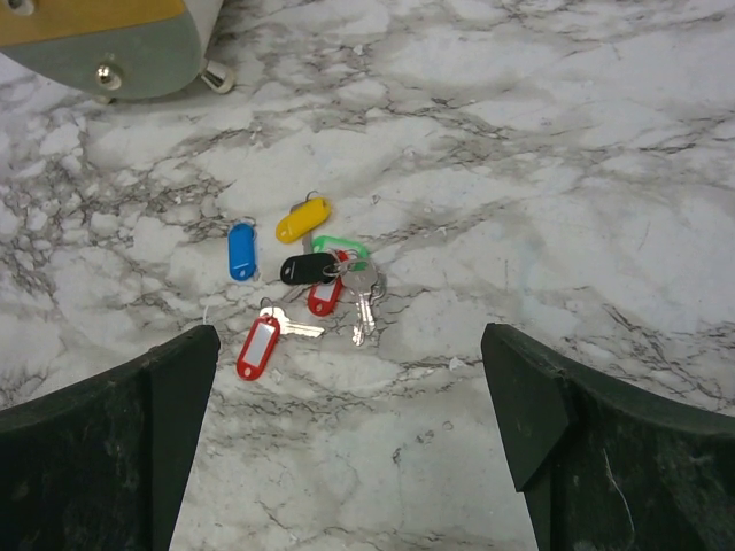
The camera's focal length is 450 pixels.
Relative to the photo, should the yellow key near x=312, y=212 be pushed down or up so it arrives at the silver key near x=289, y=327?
down
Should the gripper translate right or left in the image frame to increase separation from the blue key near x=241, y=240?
right
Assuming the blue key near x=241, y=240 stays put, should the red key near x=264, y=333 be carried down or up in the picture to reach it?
up
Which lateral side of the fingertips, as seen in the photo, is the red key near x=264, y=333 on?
left
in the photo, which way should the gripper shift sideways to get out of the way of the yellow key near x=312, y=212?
right
